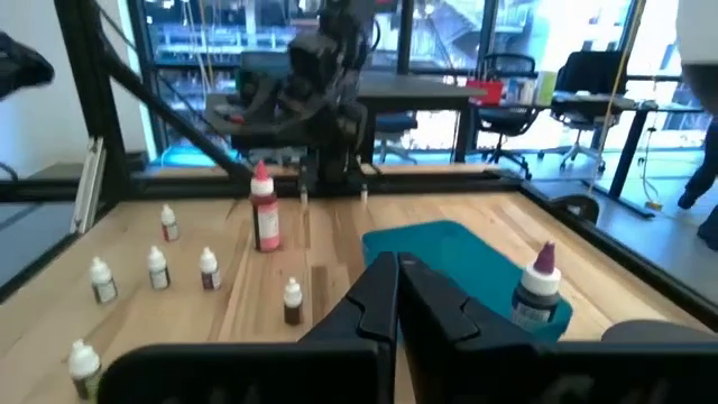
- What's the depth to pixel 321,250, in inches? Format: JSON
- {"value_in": 19.3}
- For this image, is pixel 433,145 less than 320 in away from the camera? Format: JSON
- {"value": true}
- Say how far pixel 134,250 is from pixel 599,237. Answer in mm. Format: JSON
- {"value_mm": 638}
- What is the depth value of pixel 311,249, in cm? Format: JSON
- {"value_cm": 48.8}
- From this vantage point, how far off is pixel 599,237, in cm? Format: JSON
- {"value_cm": 52.1}
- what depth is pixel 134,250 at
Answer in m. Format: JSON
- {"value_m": 0.467}
